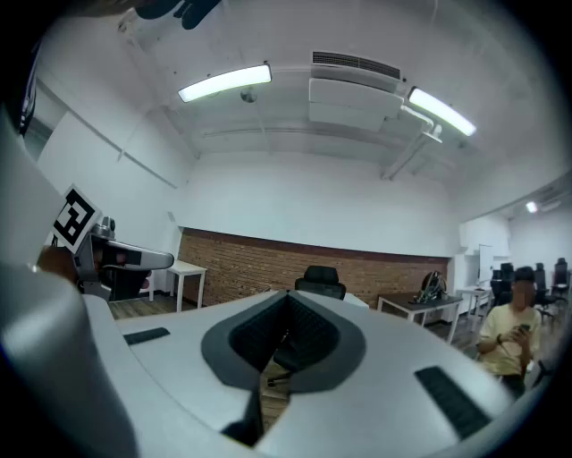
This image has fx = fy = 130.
Input: What depth does the camera see the surface at (220,181) at in cm? Just the number.
Output: 225
Input: camera to the surface at (180,203) longer than camera to the surface at (412,212)? Reply YES or NO.
Output: YES
Input: depth from camera for the surface at (261,151)
Report lengths in cm. Just the number.
Output: 232
Input: Is the surface at (366,170) less than 100cm from the camera? Reply YES or NO.
Output: NO
Input: Need depth of the surface at (183,251) from the camera. Report lengths in cm. Just the number.
Output: 218
Input: Need depth of the surface at (323,183) from the camera. Report lengths in cm. Just the number.
Output: 208
Input: Work out how far the surface at (261,151) is from the surface at (366,170). Report lengths in cm. Just the number.
Output: 195
